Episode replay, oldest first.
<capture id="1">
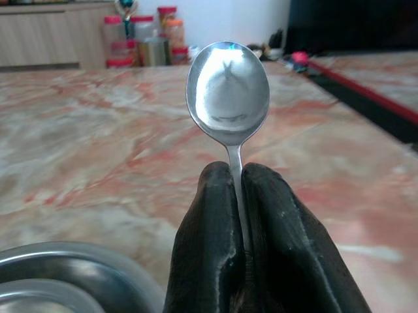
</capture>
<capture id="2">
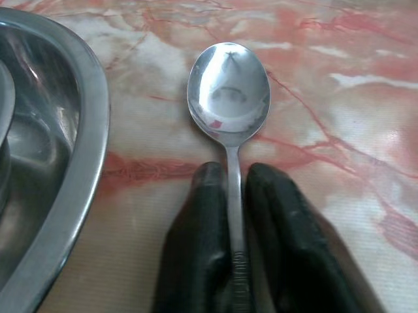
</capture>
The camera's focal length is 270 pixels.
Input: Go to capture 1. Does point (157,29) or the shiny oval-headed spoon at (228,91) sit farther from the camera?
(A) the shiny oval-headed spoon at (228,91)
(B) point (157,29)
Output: B
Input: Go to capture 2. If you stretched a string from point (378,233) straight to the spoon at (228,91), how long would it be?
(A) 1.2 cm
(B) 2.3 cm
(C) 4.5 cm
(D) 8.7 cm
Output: D
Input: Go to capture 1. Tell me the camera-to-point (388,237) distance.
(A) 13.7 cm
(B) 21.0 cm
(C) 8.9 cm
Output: B
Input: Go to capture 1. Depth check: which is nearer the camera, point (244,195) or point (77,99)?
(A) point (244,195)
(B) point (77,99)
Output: A
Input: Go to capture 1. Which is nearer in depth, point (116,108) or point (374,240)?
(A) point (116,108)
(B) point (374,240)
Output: B
